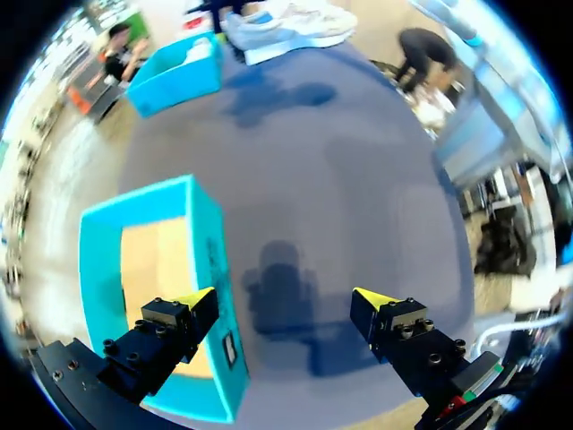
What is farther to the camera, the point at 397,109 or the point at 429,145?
the point at 397,109

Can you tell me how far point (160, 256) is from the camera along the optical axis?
0.34m

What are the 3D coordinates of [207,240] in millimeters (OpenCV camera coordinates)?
(-114, 31, 261)

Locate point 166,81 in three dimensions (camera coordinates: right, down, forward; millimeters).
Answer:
(-348, -405, 366)

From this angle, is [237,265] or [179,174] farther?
[179,174]

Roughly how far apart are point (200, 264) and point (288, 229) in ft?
0.61

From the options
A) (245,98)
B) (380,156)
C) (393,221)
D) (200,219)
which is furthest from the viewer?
(245,98)

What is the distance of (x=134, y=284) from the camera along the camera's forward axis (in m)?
0.31

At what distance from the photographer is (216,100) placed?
1.514 ft

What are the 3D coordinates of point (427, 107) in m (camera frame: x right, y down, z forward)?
(1.588, -1.249, 1.377)

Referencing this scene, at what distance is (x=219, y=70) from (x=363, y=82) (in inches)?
19.73

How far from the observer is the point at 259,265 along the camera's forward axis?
340 mm

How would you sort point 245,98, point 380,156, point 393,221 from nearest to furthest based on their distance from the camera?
1. point 393,221
2. point 380,156
3. point 245,98

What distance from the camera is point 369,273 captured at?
1.110 feet

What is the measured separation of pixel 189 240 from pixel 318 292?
0.24m

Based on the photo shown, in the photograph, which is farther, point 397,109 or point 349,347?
point 397,109

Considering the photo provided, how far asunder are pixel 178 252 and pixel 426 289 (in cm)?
55.3

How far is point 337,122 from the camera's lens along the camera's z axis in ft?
1.44

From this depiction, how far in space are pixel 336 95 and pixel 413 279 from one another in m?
0.54

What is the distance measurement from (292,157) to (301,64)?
456 mm

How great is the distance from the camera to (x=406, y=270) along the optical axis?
0.34 meters

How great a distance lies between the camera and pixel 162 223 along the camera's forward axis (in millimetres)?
354

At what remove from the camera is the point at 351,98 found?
470mm
